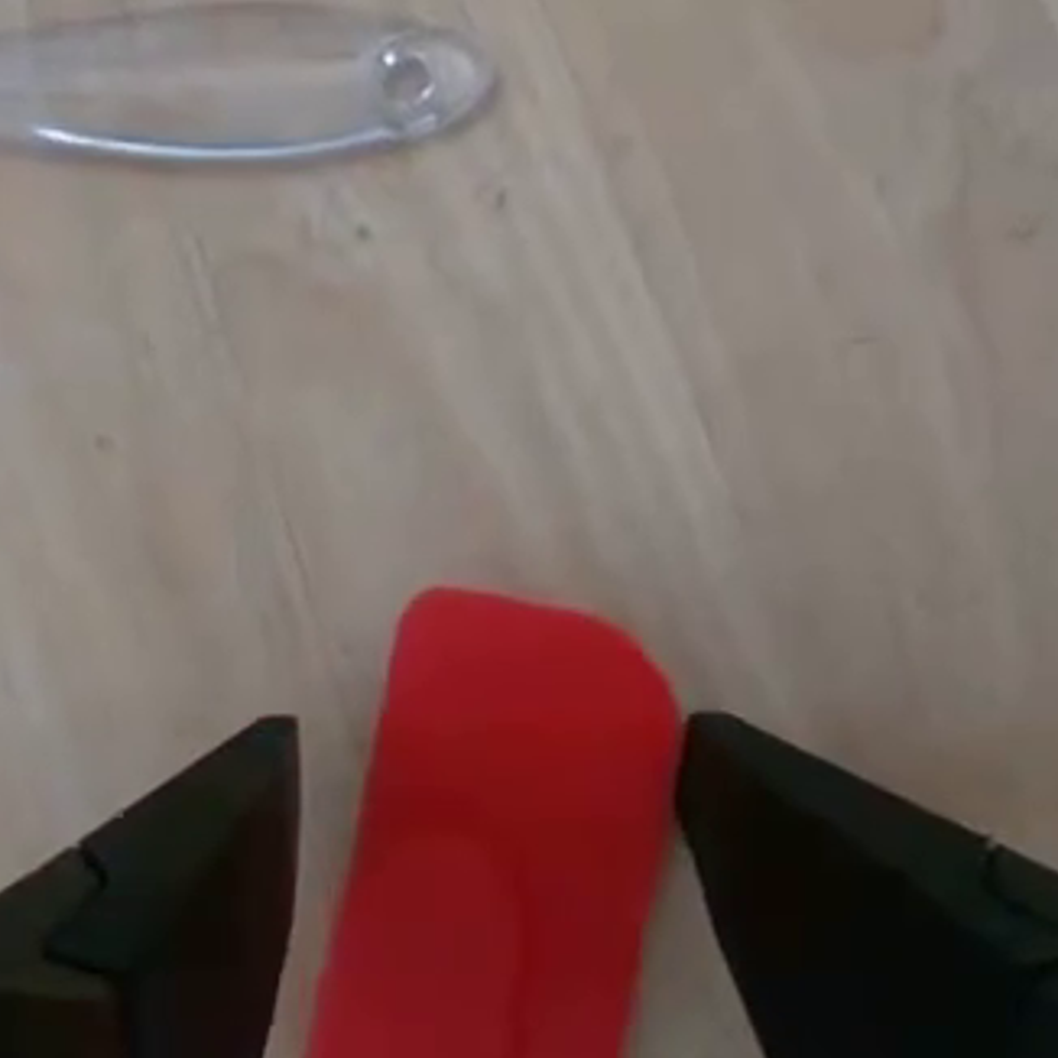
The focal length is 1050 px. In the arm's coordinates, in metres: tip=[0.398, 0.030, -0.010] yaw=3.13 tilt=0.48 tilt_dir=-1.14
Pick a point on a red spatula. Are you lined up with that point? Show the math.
Red spatula: at (488, 871)
Where the gripper would land: (490, 752)
Offset right in the image ≈ 0.001 m
Offset up in the image ≈ -0.010 m
Image right, in the arm's axes = (cos(yaw), sin(yaw)) = (cos(3.13), sin(3.13)) = (-1.000, 0.012)
Image up, in the arm's axes = (-sin(yaw), cos(yaw)) = (-0.012, -1.000)
Move = offset right × image right + offset up × image up = 0.001 × (-1.000, 0.012) + (-0.010) × (-0.012, -1.000) = (-0.001, 0.010) m
Target = tip + move = (0.398, 0.030) + (-0.001, 0.010) = (0.397, 0.040) m
Length of the move = √((-0.001)² + 0.010²) = 0.010 m
Lined up (within 0.02 m)? 0.010 < 0.02, so yes
